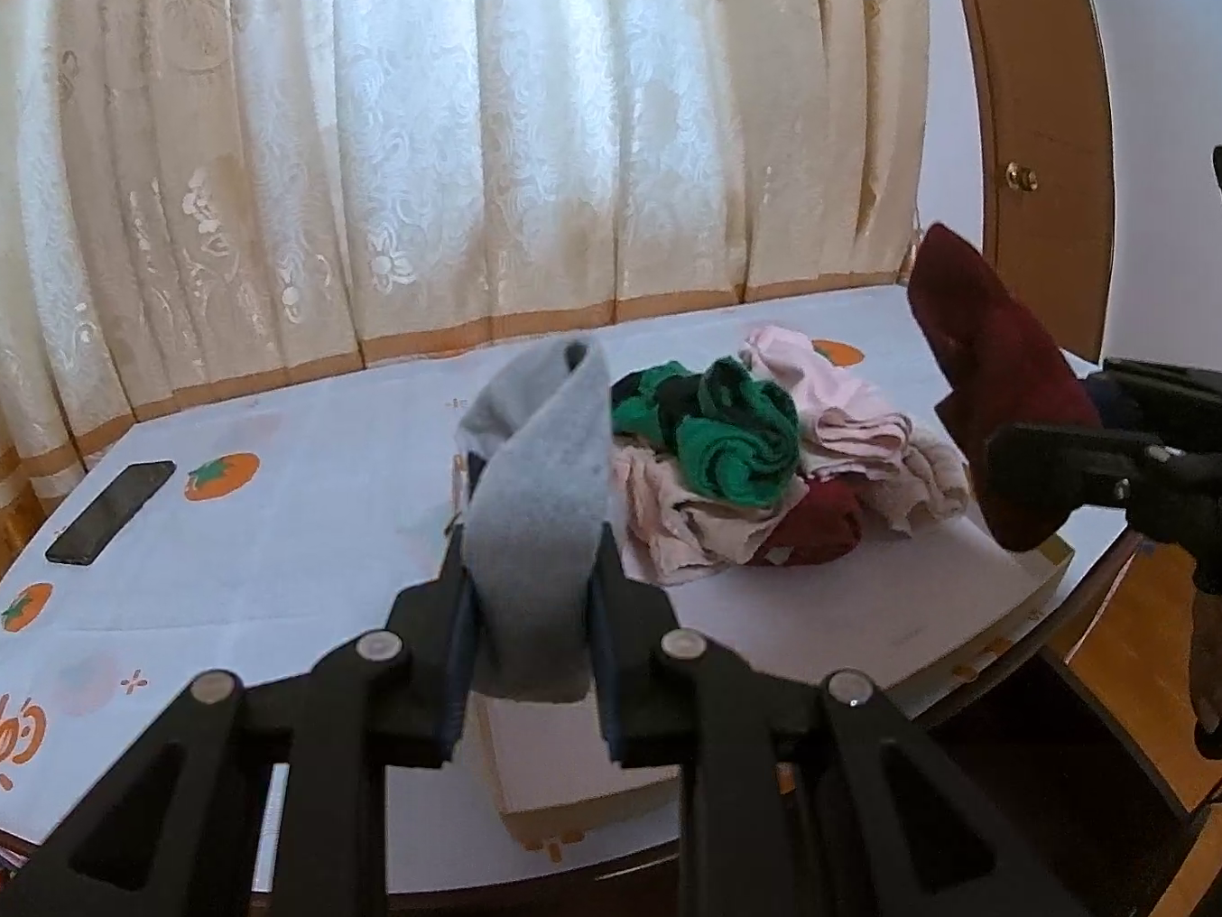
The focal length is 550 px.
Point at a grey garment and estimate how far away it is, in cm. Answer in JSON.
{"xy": [540, 498], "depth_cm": 9.7}
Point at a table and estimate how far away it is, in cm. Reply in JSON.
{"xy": [278, 534], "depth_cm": 35.4}
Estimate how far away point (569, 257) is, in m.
0.65
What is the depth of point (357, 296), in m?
0.61
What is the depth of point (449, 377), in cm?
58.9
